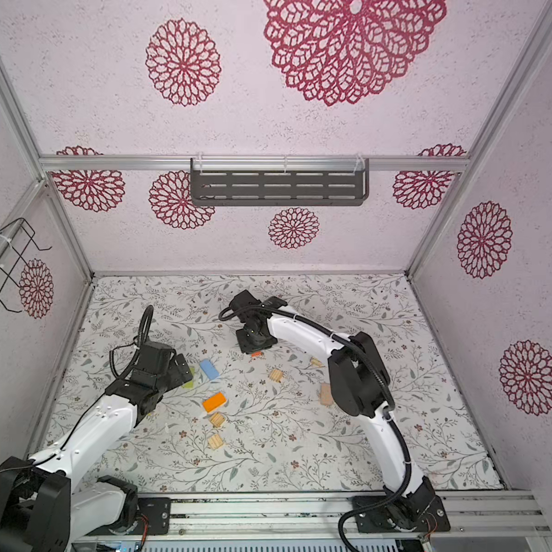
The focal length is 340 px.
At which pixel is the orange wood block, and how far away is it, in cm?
(210, 404), 92.6 cm
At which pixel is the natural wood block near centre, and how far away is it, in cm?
(217, 419), 88.4 cm
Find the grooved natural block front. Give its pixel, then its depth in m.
(215, 441), 0.851 m
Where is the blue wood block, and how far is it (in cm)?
(210, 370), 98.3 cm
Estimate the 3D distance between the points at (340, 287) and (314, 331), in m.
0.607
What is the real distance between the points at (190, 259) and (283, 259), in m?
0.340
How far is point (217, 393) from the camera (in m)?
0.942
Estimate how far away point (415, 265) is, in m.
1.239
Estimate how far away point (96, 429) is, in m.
0.519
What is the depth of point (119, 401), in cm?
59.1
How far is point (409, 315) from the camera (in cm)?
112.4
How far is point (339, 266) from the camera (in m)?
1.277
